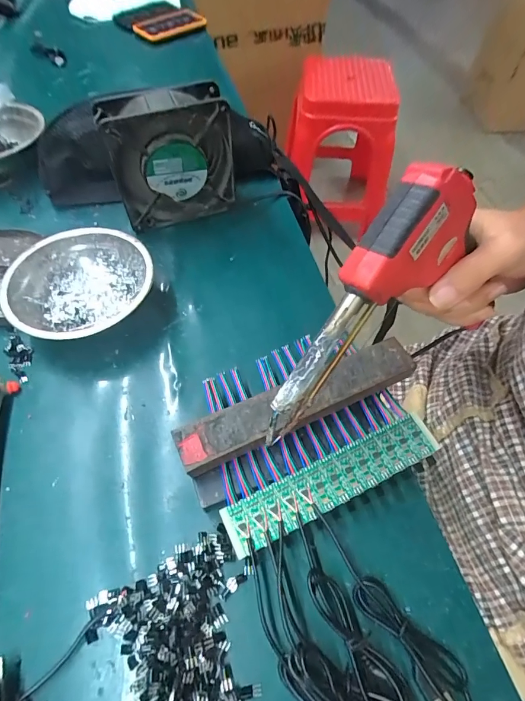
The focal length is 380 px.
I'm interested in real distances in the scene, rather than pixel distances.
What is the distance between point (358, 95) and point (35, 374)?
1.292 metres

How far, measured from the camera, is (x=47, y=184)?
16.84 inches

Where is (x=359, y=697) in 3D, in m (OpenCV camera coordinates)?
(0.054, 0.194, 0.214)

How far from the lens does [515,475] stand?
0.291 metres

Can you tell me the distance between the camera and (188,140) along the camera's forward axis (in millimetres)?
364

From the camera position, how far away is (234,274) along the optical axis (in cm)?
39.7

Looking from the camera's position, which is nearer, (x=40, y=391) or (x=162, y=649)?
(x=162, y=649)

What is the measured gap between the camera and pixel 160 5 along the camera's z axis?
75.9 centimetres

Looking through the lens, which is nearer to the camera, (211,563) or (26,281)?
(211,563)

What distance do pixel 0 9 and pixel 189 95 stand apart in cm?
60.9

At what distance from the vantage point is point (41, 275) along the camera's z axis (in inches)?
14.24

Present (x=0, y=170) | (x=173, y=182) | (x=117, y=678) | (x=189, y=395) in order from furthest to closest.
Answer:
(x=0, y=170), (x=173, y=182), (x=189, y=395), (x=117, y=678)

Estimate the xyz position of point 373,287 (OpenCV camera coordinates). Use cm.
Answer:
(6.2, -3.5, 21.6)

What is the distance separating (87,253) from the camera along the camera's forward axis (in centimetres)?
38.1

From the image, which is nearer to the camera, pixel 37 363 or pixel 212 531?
pixel 212 531

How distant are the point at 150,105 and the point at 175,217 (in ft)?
0.363

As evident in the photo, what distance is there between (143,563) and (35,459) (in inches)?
4.50

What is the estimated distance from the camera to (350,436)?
289 millimetres

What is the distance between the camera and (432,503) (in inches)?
14.17

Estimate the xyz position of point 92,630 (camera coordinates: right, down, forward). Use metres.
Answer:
(-0.104, 0.172, 0.235)

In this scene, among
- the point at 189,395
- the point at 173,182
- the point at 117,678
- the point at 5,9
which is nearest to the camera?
the point at 117,678

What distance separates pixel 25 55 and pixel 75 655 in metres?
0.819

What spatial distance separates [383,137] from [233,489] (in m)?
1.251
